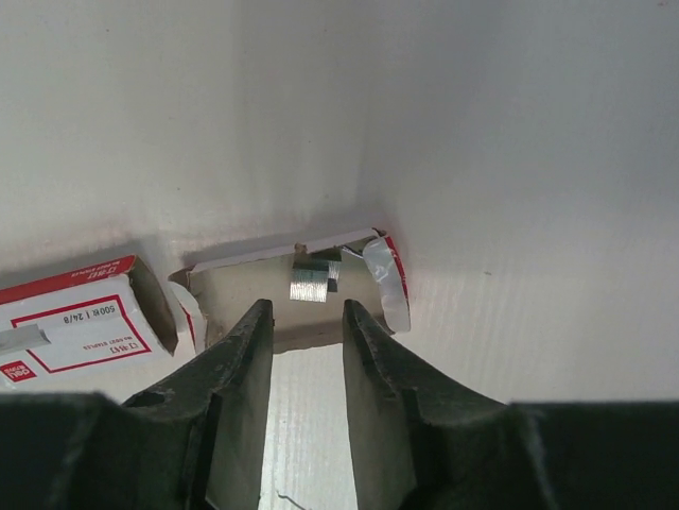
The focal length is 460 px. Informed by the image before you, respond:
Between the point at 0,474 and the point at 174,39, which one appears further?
the point at 174,39

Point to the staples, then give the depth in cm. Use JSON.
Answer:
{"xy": [312, 282], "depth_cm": 16.1}

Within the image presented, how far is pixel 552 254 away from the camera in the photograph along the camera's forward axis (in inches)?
6.62

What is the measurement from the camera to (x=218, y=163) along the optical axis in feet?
0.493

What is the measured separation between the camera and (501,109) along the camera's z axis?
0.484 feet

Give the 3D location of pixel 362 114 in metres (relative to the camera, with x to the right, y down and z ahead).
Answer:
(0.007, -0.045, 0.146)

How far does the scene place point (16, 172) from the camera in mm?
148

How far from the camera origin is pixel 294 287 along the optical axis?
16.2 cm

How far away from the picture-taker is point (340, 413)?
19.3 centimetres

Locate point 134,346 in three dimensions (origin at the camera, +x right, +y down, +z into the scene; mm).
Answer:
(-73, 33, 158)

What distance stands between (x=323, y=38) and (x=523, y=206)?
0.285 ft

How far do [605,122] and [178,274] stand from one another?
0.151 metres

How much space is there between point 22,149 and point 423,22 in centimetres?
13.5

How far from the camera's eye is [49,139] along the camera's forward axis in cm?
14.5

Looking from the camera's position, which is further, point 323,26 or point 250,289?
point 250,289

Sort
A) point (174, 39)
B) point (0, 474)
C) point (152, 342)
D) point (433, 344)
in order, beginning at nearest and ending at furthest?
point (0, 474)
point (174, 39)
point (152, 342)
point (433, 344)

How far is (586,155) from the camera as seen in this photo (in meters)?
0.154
